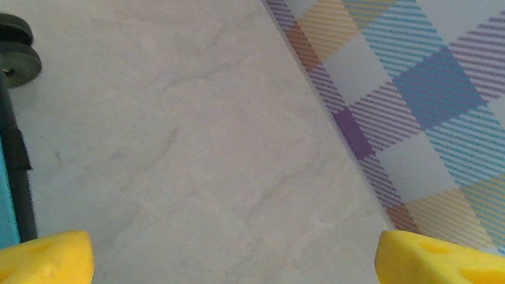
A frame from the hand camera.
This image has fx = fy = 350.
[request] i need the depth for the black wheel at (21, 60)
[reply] 29.4 cm.
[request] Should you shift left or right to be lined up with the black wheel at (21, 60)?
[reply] Left.
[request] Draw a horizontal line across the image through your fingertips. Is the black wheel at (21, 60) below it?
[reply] No.
